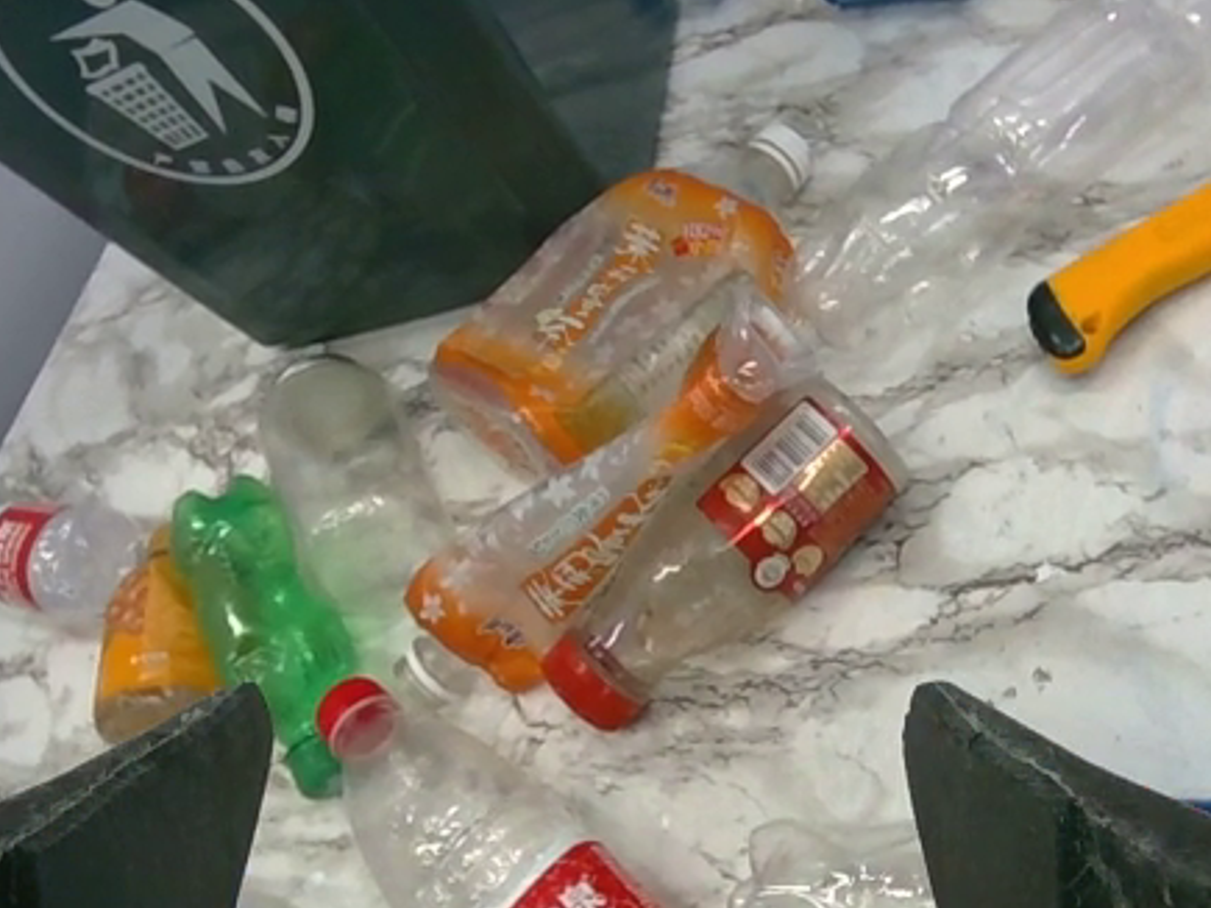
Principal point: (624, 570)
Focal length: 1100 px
**Estimate the camera-relative 3D coordinates of the yellow handle. Units: cm. Axes: x right, y up, z backward.**
(16.1, 9.2, -38.2)

**Estimate where the bottle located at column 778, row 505 is relative to the camera in 3D, returning x, y, z in cm with axes x right, y up, z backward.**
(5.3, 2.2, -37.7)

